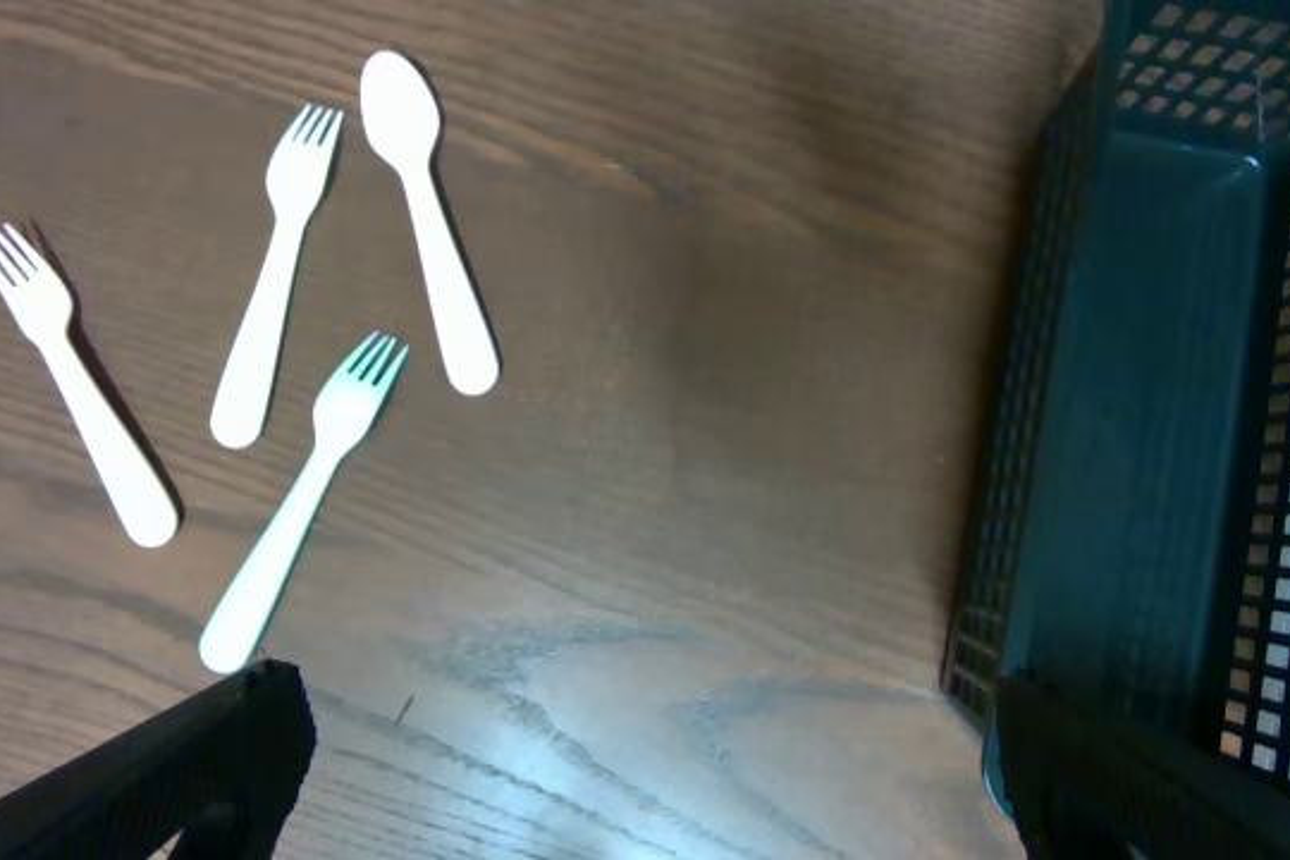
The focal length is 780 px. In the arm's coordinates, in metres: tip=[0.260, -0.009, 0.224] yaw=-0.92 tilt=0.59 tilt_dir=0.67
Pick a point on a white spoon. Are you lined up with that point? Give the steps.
White spoon: pixel (402, 115)
Where the gripper would land: (645, 584)
Gap right in the picture ≈ -0.114 m
Gap up in the picture ≈ 0.207 m
Picture right, in the arm's axes = (cos(yaw), sin(yaw)) = (cos(-0.92), sin(-0.92)) = (0.606, -0.796)
Picture up, in the arm's axes = (-sin(yaw), cos(yaw)) = (0.796, 0.606)
Move = gap right × picture right + gap up × picture up = -0.114 × (0.606, -0.796) + 0.207 × (0.796, 0.606) = (0.096, 0.216) m
New position = tip + move = (0.260, -0.009) + (0.096, 0.216) = (0.356, 0.207) m
Distance to move = √(0.096² + 0.216²) = 0.236 m
Lined up (within 0.02 m)? 0.236 ≥ 0.02, so no
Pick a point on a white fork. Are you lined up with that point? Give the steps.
White fork: pixel (34, 295)
Where the gripper would land: (645, 584)
Gap right in the picture ≈ -0.278 m
Gap up in the picture ≈ 0.124 m
Picture right, in the arm's axes = (cos(yaw), sin(yaw)) = (cos(-0.92), sin(-0.92)) = (0.606, -0.796)
Picture up, in the arm's axes = (-sin(yaw), cos(yaw)) = (0.796, 0.606)
Move = gap right × picture right + gap up × picture up = -0.278 × (0.606, -0.796) + 0.124 × (0.796, 0.606) = (-0.070, 0.296) m
New position = tip + move = (0.260, -0.009) + (-0.070, 0.296) = (0.190, 0.287) m
Distance to move = √((-0.070)² + 0.296²) = 0.304 m
Lined up (within 0.02 m)? 0.304 ≥ 0.02, so no
